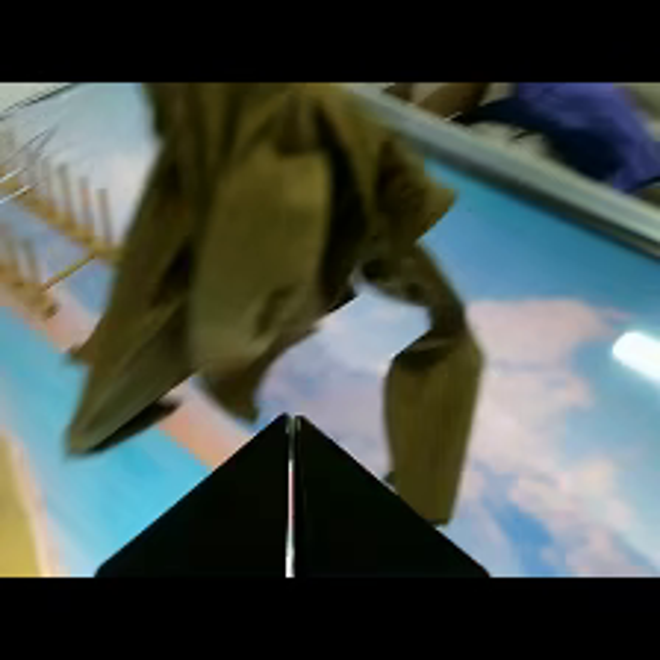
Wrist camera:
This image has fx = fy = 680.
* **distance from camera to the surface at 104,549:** 22.8 inches
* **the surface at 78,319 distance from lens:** 31.1 inches
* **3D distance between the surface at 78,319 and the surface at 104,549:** 12.2 inches
